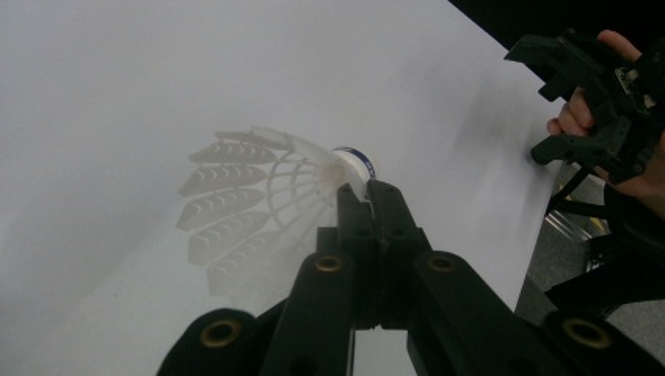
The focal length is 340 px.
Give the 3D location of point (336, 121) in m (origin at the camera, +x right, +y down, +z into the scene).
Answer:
(0.003, -0.060, 0.308)

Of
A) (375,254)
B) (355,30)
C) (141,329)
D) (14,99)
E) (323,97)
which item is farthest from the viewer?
(355,30)

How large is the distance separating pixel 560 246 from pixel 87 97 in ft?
5.307

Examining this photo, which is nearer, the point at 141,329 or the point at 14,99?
the point at 141,329

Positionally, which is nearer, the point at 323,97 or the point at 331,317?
the point at 331,317

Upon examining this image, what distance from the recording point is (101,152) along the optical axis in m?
0.226

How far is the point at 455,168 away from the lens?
13.43 inches

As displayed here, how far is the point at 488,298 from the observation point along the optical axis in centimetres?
6.1

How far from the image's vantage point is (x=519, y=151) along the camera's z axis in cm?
38.8

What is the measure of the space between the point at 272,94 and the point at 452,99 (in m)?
0.204

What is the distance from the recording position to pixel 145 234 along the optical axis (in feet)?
0.715

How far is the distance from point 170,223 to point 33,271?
0.243 ft

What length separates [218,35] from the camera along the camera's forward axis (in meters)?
0.296

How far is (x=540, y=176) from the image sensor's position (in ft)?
1.257

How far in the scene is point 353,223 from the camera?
9.3 centimetres

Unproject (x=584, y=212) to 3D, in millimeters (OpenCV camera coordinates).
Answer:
(961, 93, 1291)

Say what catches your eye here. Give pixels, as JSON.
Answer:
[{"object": "shuttlecock", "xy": [270, 201]}]

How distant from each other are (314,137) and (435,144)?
5.07 inches
